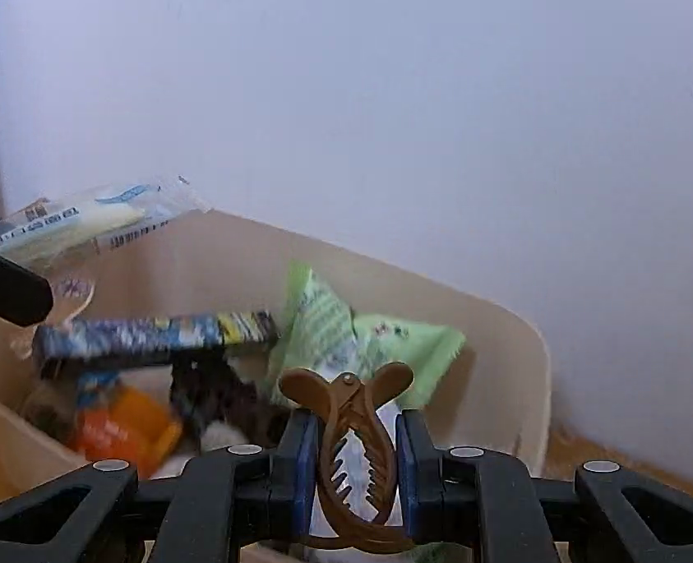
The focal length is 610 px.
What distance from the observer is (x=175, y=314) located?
0.423m

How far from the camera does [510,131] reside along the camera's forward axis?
0.330 meters

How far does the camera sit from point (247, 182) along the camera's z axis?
0.444 m

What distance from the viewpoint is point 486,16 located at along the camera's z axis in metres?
0.303

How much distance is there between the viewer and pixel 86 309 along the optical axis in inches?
14.64

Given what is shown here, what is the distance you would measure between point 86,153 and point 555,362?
43.9 cm

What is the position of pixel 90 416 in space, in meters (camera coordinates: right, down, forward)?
(-0.136, 0.071, 0.294)

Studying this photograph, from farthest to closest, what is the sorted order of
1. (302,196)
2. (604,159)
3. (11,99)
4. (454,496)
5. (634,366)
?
(11,99) → (302,196) → (634,366) → (604,159) → (454,496)

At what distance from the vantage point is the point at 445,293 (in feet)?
1.105

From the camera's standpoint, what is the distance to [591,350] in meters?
0.370

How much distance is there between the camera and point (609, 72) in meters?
0.285

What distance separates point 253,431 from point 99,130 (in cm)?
33.0

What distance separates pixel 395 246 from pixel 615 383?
0.580 feet

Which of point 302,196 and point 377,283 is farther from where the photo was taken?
point 302,196

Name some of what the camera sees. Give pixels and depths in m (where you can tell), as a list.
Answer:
- bin [527, 366]: 0.307 m
- bread packet [91, 222]
- brown hair clip [350, 448]

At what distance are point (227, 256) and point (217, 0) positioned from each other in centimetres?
17.7

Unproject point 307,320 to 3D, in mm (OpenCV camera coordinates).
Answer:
(-22, 22, 341)

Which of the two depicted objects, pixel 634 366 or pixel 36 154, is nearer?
pixel 634 366
